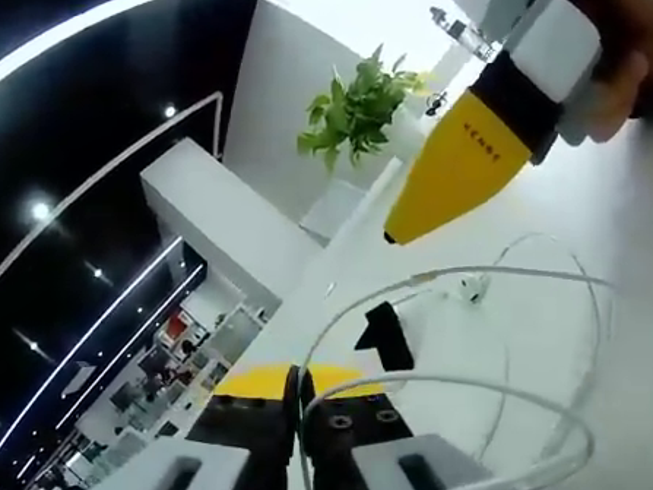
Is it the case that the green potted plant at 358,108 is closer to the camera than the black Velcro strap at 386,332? no
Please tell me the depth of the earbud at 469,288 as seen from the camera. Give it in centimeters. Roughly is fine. 19 cm
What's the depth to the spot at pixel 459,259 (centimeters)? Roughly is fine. 23 cm
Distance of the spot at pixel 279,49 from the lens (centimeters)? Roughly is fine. 238 cm
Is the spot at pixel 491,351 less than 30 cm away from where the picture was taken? yes
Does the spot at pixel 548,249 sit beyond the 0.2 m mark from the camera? no
